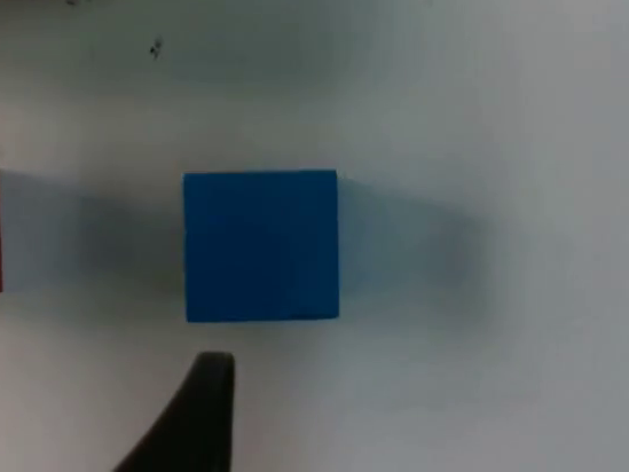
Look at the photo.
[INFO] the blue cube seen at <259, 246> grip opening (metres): 0.05
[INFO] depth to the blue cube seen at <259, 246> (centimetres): 22
